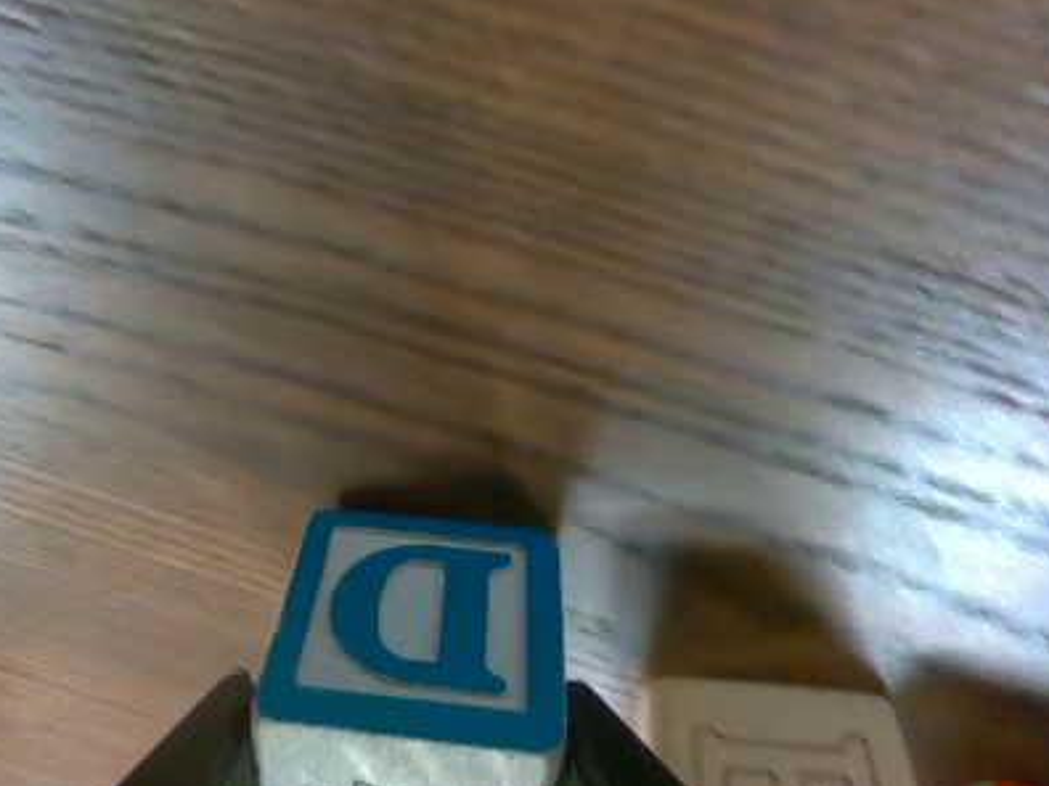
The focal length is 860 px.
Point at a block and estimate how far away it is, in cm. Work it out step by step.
Location: (411, 710)
Edge pixels: (261, 689), (564, 718)
Apparent size = sqrt((564 - 261)**2 + (718 - 689)**2) = 304 px
True size ~ 2.9 cm
Depth = focal length * true size / apparent size = 860 * 2.9 / 304 = 8.2 cm
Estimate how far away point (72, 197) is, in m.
0.085
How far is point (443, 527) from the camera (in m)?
0.099
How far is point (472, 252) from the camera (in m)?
0.080
